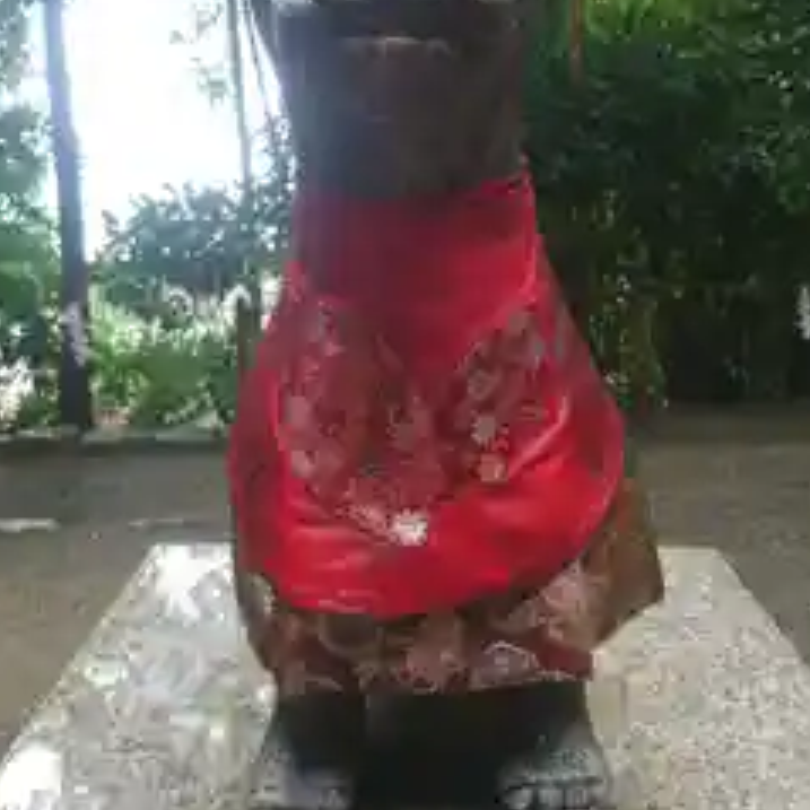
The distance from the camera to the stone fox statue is 147 cm.
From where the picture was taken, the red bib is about 147 cm away.
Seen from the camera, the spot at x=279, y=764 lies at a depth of 151 cm.
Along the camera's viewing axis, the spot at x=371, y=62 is 138 cm out.
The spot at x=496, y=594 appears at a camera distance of 147 cm.
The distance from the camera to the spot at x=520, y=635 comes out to 148 cm.
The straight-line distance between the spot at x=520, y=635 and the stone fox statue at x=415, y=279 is 22 cm.
